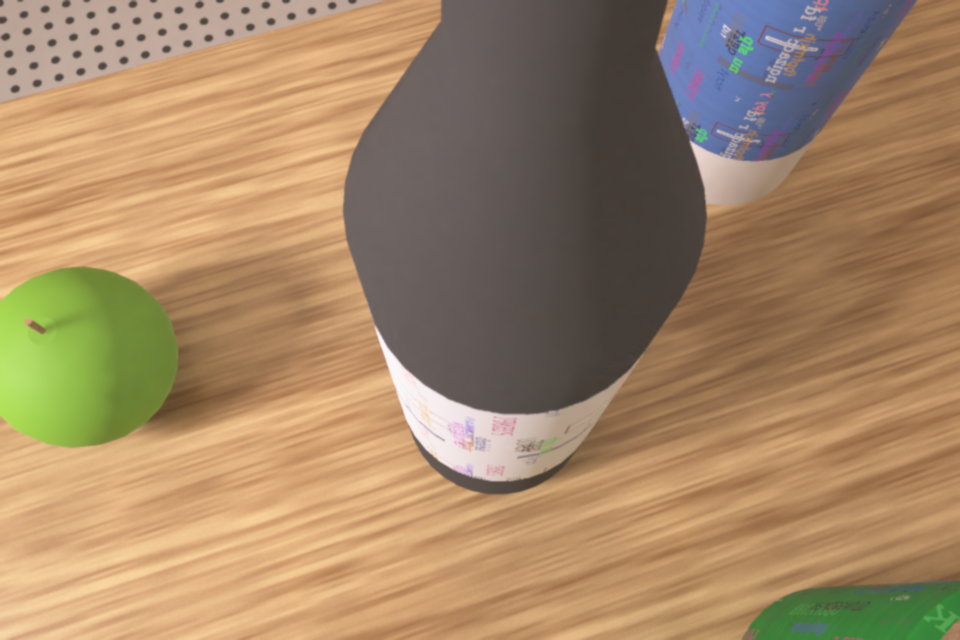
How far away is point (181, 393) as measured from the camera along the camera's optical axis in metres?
0.350

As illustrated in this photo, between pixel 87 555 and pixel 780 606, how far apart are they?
0.266m

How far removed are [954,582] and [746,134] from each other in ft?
0.583

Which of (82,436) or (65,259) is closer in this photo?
(82,436)

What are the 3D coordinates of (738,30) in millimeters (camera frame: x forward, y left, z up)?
(281, -87, 98)

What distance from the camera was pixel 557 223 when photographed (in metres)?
0.134

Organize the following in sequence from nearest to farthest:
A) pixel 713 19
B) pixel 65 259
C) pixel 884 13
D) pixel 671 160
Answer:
1. pixel 671 160
2. pixel 884 13
3. pixel 713 19
4. pixel 65 259

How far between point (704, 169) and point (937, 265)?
11.7cm

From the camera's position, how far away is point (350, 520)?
0.334 metres

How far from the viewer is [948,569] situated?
0.331m

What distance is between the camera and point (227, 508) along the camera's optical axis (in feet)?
1.100

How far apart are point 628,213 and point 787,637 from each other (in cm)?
19.8

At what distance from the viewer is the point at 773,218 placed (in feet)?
1.246

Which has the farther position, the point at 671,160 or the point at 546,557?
the point at 546,557

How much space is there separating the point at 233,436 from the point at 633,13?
0.934ft

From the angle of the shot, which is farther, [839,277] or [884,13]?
[839,277]

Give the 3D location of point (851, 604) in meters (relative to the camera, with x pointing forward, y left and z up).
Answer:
(0.252, -0.112, -0.086)

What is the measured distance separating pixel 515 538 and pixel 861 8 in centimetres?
22.3

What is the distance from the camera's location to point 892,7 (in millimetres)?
260

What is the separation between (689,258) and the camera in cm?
16.4

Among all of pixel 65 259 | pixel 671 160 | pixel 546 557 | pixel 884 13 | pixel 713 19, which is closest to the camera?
pixel 671 160

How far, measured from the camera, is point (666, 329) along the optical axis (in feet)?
1.188

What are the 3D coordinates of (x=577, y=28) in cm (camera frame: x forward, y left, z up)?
(10.0, -1.2, 3.5)
